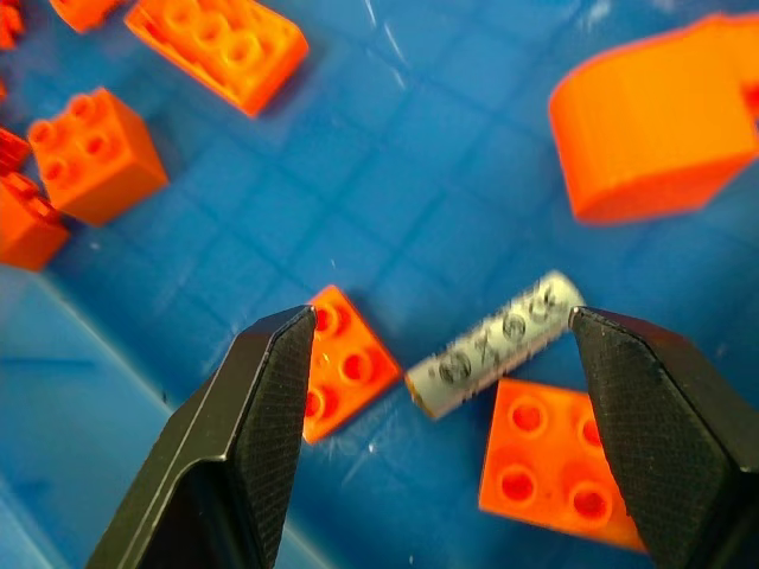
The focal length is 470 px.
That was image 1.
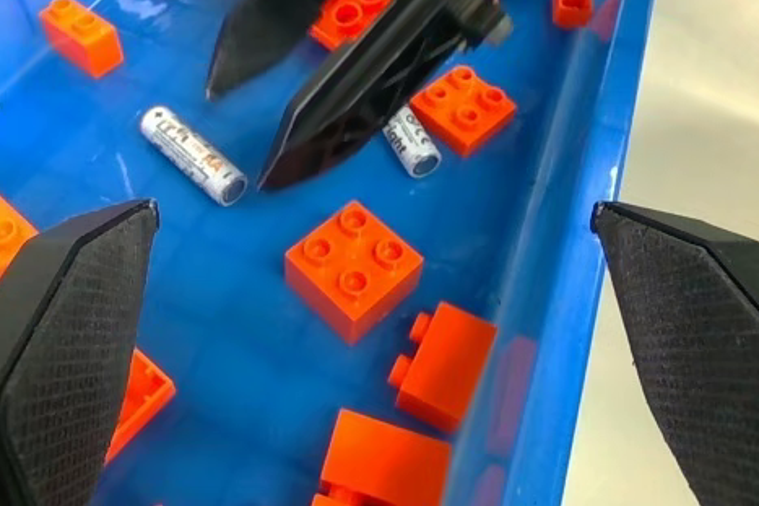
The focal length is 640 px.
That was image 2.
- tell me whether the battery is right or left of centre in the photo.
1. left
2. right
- 1
